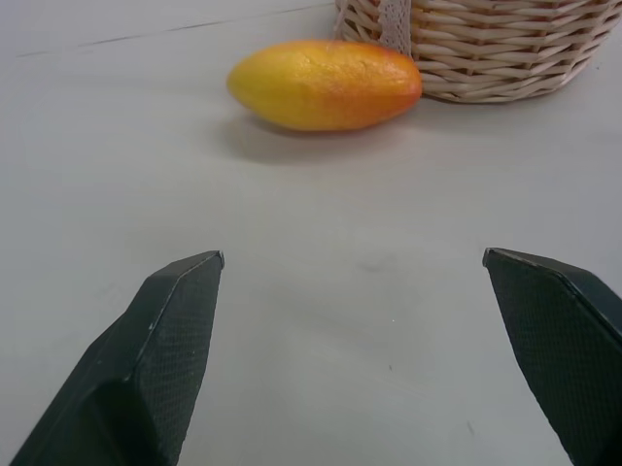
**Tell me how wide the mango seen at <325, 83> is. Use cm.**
4.9cm.

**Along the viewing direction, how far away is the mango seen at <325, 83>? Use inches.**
8.1in.

